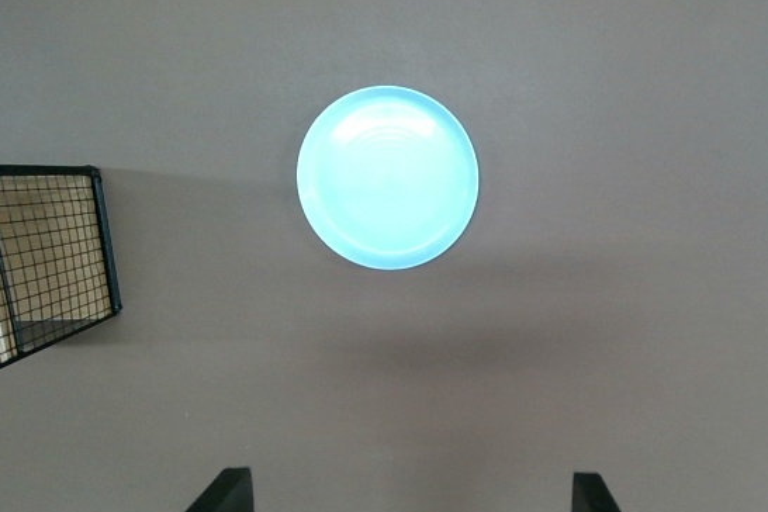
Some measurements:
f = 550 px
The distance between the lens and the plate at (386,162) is 22.3 in.
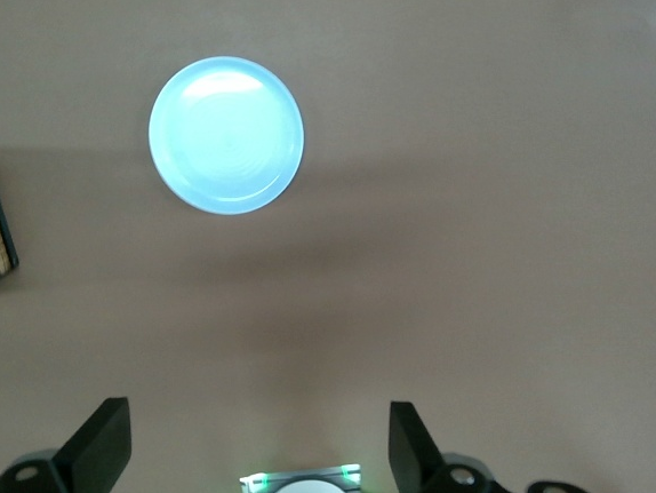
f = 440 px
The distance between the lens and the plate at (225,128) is 21.5 in.
